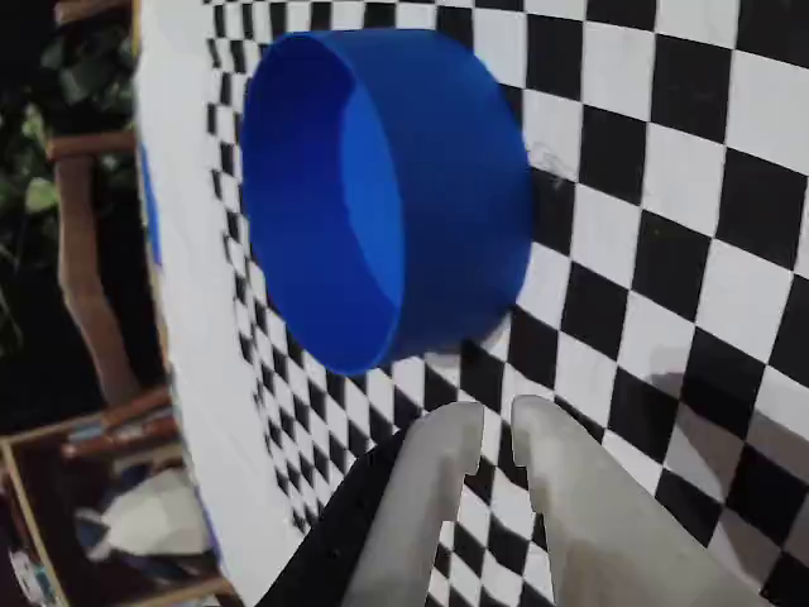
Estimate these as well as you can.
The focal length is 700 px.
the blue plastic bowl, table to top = 4 cm
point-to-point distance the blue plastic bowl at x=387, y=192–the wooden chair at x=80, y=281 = 70 cm
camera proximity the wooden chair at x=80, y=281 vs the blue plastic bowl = The blue plastic bowl
